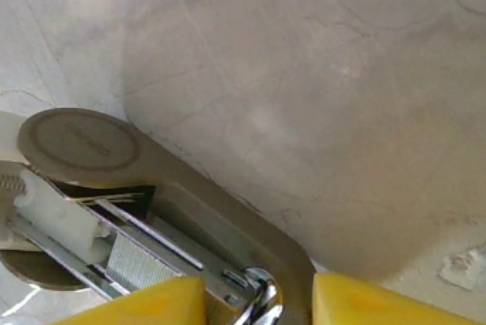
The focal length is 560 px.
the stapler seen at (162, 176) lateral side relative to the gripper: Left
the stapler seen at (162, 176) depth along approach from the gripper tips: 1.7 centimetres
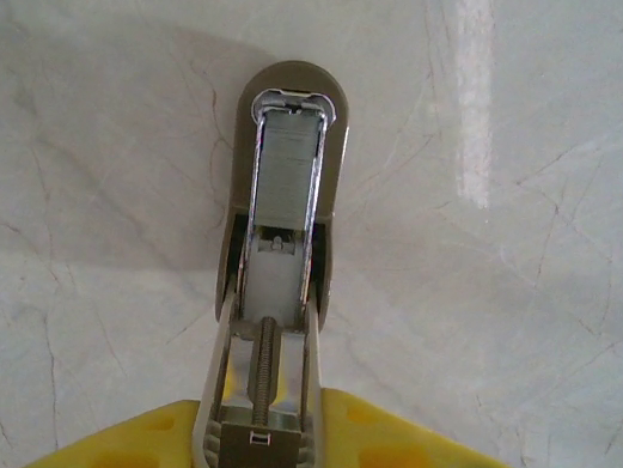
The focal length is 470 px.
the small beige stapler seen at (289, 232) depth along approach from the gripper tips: 3.2 centimetres
